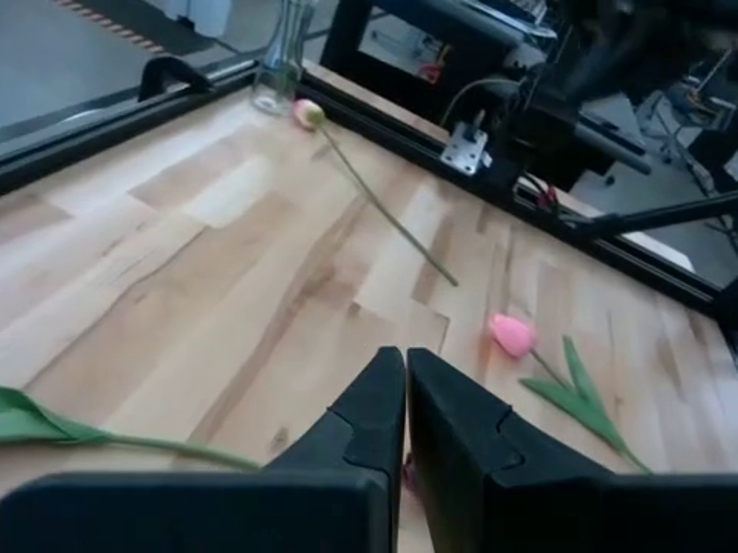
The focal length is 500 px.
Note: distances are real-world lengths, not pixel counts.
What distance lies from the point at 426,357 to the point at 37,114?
221.4 centimetres

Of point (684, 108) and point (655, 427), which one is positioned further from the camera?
point (684, 108)

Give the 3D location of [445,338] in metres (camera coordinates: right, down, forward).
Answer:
(0.067, 0.055, 0.444)

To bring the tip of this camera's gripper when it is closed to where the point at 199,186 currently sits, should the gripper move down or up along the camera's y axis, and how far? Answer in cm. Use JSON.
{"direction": "up", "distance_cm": 10.6}

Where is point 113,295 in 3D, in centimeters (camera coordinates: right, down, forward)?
(-17.9, 1.3, 34.3)

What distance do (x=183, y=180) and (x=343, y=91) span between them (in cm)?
36.0

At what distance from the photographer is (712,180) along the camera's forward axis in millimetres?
4555

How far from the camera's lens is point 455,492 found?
69mm

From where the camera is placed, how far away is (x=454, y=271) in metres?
0.53

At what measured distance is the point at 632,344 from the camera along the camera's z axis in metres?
0.56

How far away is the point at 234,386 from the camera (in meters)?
0.33

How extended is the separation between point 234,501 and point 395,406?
1.71 inches

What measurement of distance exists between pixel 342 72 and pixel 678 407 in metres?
1.29

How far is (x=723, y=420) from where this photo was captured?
51.6 centimetres

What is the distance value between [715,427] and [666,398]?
54 mm

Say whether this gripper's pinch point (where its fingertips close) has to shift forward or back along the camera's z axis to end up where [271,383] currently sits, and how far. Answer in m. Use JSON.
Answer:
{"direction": "forward", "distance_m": 0.230}

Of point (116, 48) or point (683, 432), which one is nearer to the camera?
point (683, 432)

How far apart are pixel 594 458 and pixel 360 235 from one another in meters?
0.29

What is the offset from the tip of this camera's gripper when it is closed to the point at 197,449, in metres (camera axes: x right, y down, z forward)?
(-0.108, 0.081, 0.177)

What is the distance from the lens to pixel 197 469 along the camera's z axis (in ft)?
0.91

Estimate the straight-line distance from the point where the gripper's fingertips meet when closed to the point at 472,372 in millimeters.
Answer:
331

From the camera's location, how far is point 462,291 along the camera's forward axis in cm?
51.0

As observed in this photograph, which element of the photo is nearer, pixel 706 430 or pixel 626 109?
pixel 706 430

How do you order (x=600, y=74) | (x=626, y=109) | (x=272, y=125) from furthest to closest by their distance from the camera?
(x=626, y=109)
(x=272, y=125)
(x=600, y=74)

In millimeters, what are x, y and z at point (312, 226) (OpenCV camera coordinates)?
(-56, -49, 495)

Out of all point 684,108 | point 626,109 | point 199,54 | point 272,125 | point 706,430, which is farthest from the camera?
point 684,108

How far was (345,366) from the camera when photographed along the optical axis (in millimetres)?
377
